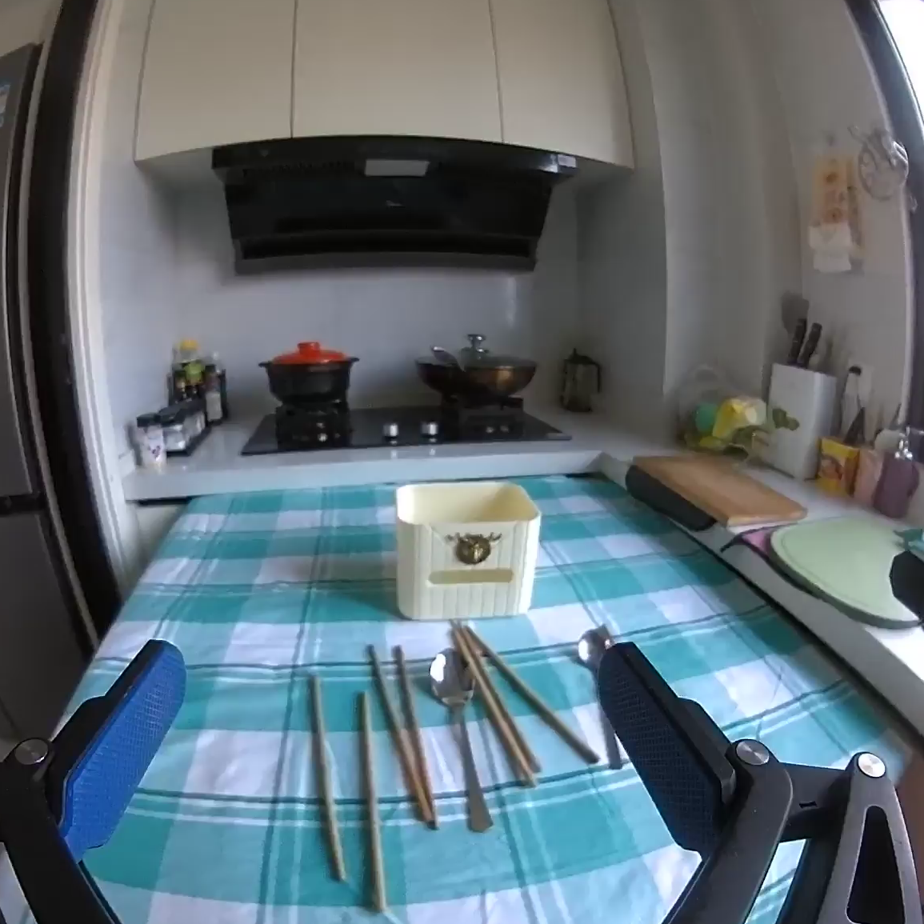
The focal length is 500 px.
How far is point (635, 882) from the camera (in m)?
0.240
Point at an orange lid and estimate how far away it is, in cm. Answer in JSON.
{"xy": [310, 352], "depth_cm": 116.6}
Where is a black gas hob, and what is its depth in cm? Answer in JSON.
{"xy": [297, 428], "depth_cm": 117.7}
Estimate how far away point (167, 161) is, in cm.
90.1
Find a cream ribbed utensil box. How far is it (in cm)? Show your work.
Pixel: (466, 540)
Edge pixels: (396, 551), (536, 549)
Size in the image = √((536 - 396)² + (551 - 549)²) = 140 px
Real size ≈ 15.9 cm
Depth = focal length × real size / size in the image = 500 × 15.9 / 140 = 56.8 cm
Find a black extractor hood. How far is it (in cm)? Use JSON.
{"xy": [306, 201], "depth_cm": 111.7}
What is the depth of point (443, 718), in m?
0.427
